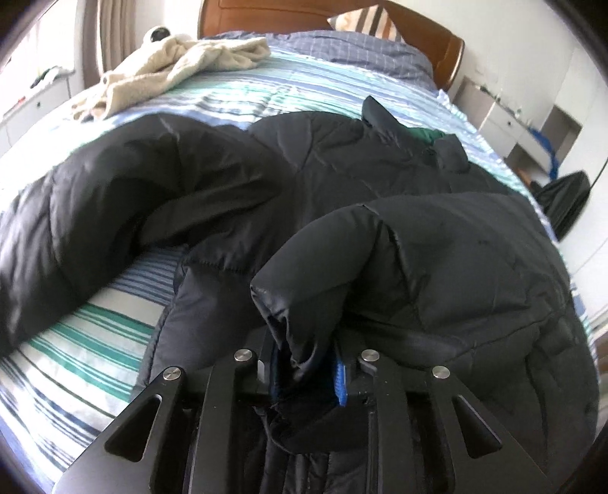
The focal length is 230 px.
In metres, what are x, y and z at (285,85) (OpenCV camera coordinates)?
(-0.034, -0.371, 0.422)

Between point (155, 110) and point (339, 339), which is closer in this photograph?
point (339, 339)

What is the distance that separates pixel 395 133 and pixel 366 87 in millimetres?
498

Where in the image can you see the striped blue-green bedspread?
(95, 334)

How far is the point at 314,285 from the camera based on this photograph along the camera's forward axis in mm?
87

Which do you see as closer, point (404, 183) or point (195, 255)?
point (195, 255)

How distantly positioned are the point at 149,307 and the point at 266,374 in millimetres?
76

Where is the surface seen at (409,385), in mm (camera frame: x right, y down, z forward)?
(36, 45, 62)

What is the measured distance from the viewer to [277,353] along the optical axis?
0.082m

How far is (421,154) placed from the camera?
0.928 ft

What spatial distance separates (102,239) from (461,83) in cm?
218.5

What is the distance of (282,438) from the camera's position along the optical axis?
2.97 inches

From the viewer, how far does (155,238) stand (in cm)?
12.0

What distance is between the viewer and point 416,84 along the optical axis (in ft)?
2.931

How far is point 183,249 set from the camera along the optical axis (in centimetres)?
12.9

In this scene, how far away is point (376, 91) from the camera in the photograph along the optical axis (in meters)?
0.611

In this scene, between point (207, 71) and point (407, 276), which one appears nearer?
point (407, 276)

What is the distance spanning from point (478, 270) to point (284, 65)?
2.663 ft
